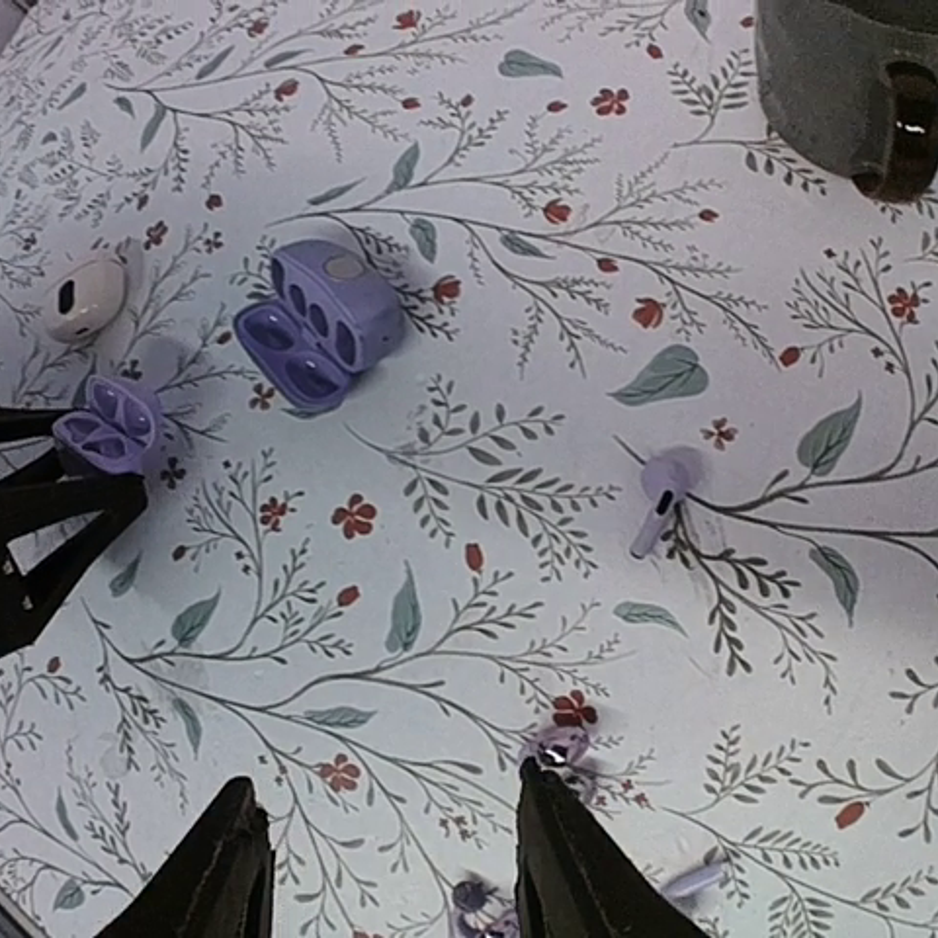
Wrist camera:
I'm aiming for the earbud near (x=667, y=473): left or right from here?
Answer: Right.
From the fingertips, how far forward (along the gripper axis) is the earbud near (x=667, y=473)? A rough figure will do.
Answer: 110 mm.
